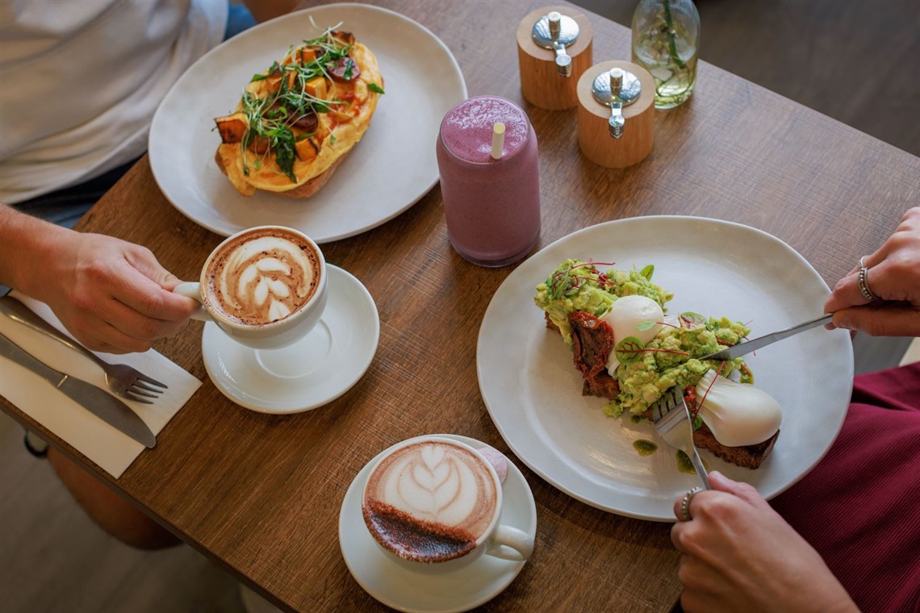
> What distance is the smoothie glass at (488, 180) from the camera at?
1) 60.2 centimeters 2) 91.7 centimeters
2
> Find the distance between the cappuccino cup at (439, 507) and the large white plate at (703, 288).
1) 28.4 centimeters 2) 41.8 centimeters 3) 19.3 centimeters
1
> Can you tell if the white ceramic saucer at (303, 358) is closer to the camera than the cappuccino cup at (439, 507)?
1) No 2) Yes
1
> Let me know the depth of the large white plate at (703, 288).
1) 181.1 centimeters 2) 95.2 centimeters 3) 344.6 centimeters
2
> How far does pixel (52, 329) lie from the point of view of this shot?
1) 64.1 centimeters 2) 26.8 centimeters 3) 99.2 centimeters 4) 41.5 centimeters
3
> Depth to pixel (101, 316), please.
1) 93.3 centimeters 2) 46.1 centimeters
1
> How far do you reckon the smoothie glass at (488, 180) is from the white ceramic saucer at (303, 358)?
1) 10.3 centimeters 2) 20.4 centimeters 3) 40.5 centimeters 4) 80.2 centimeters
2
